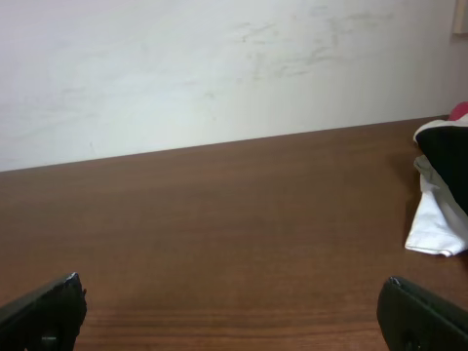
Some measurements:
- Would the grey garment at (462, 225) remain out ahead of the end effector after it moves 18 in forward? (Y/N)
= N.
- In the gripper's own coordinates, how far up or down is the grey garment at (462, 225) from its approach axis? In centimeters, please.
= down by 11.1
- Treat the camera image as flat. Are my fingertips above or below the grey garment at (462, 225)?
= Below.
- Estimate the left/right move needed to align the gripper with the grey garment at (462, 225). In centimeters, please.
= right by 23.7
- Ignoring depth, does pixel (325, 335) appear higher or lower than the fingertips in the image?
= Lower.
